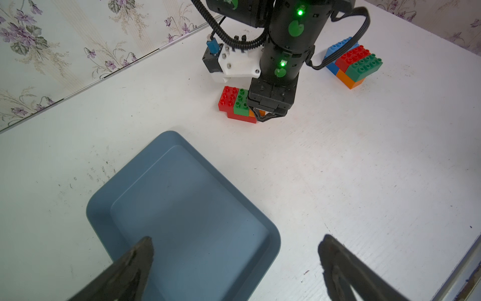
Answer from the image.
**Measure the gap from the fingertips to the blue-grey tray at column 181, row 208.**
Approximately 9.0 in.

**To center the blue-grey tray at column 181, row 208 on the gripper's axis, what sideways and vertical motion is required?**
3.9 in left and 5.3 in down.

